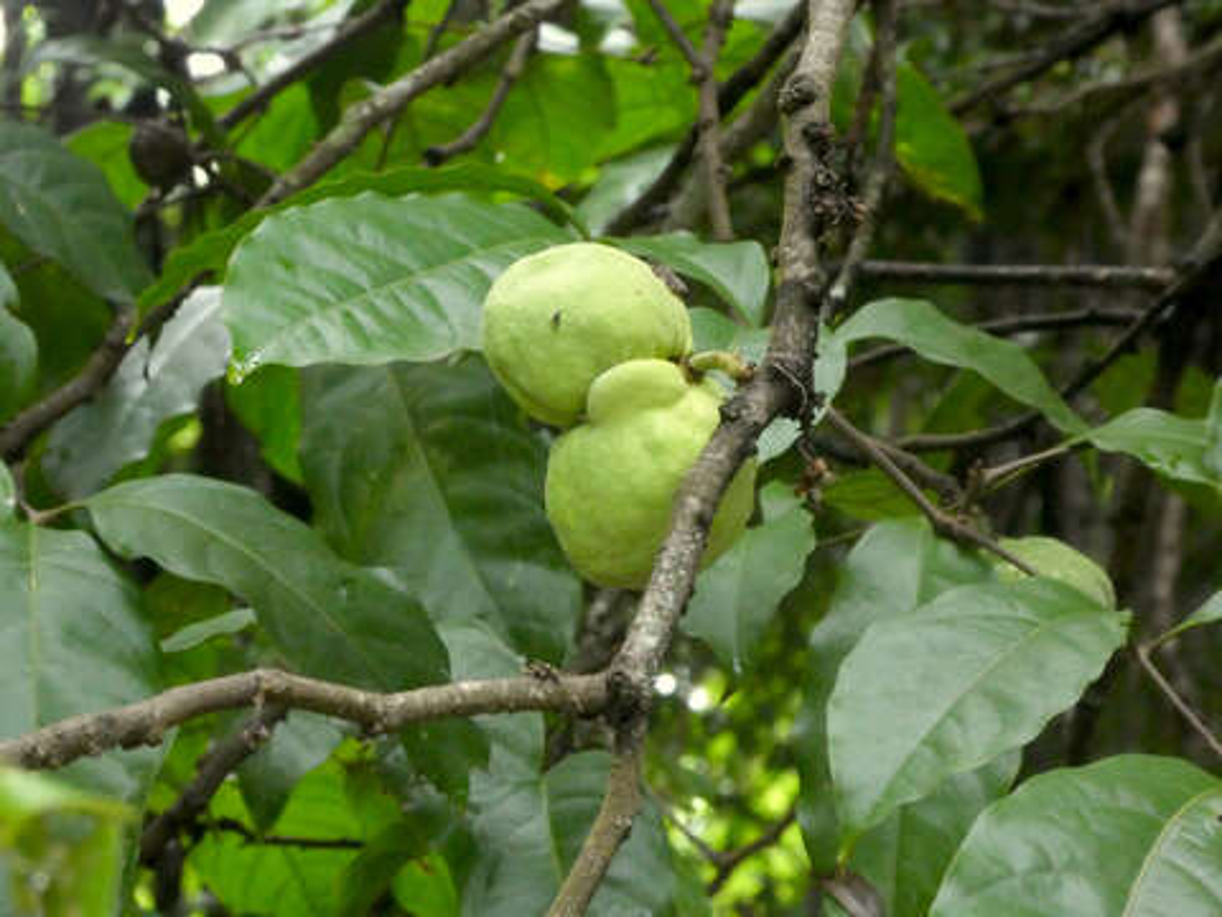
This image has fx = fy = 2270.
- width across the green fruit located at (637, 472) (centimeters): 5.5
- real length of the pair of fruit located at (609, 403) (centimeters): 8.4
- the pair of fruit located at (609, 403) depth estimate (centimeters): 54.8
